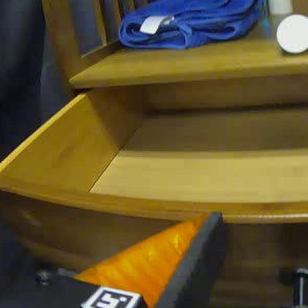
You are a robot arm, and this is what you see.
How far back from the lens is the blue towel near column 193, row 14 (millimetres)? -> Maybe 437 millimetres.
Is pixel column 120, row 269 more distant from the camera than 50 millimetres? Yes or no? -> yes
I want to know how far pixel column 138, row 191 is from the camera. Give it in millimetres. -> It's about 424 millimetres away.
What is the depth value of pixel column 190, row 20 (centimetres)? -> It's roughly 43.3 centimetres from the lens.
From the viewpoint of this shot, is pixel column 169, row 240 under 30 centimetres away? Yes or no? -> yes
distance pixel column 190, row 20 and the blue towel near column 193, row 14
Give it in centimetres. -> Looks like 1.4 centimetres.
